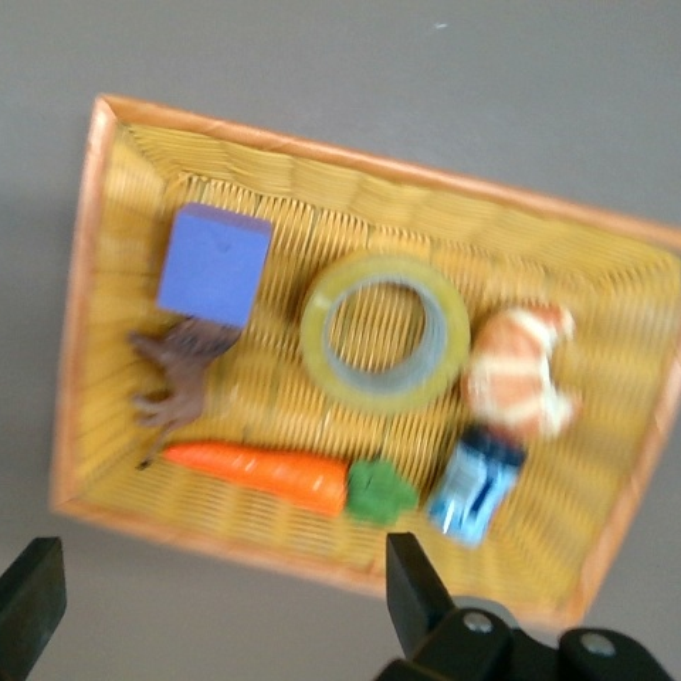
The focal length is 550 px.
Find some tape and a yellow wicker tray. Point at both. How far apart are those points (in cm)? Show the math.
Tape: pixel (424, 375), depth ≈ 37.8 cm
Yellow wicker tray: pixel (633, 280), depth ≈ 36.2 cm
Gap across the image ≈ 14.9 cm
Depth gap = 37.8 − 36.2 = 1.6 cm
Total distance = √(gap across the image² + depth gap²) = √(14.9² + 1.6²) = 15.0 cm
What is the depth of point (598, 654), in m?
0.092
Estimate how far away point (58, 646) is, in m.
0.488
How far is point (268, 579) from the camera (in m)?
0.463
